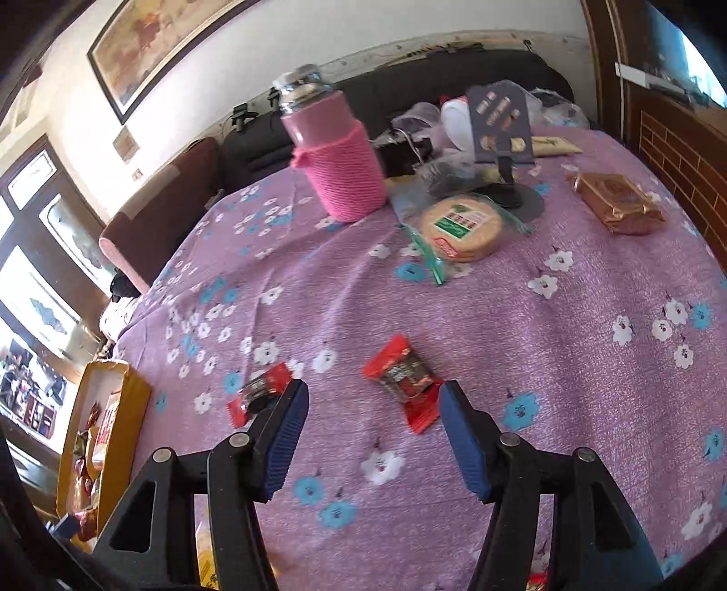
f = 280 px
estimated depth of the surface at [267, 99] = 43 inches.
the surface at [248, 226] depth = 17 inches.
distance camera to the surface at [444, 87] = 35 inches.
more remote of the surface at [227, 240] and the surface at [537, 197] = The surface at [227, 240].
